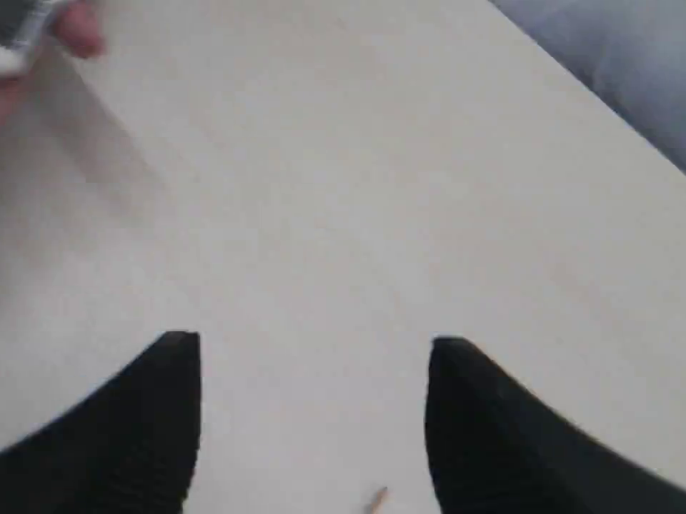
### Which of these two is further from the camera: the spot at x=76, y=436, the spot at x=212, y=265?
spot at x=212, y=265

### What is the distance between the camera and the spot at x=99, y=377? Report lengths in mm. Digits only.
345

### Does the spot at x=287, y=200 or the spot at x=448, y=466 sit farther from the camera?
spot at x=287, y=200

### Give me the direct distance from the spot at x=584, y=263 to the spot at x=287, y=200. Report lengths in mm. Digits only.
201

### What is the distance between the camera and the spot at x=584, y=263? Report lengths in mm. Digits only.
437

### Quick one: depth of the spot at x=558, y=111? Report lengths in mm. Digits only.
494

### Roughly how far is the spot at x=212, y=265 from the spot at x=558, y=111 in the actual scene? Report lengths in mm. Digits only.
289

